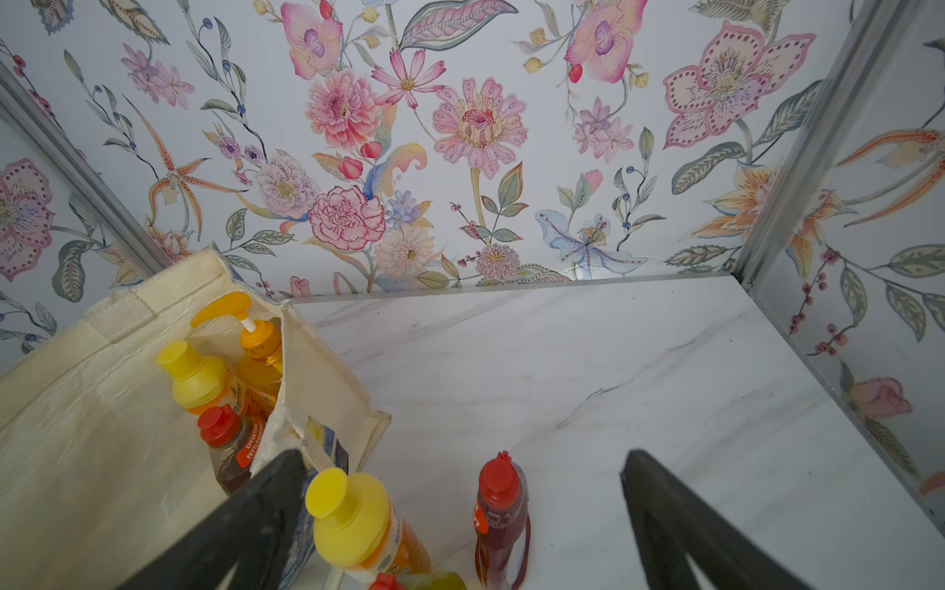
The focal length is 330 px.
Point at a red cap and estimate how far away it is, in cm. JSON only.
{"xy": [500, 484], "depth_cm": 23.3}
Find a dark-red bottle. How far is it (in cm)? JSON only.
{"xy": [500, 519], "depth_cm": 24.5}
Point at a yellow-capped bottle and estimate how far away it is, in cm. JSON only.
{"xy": [365, 539], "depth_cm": 22.3}
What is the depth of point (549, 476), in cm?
41.8
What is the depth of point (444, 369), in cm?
55.6
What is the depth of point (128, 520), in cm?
35.0
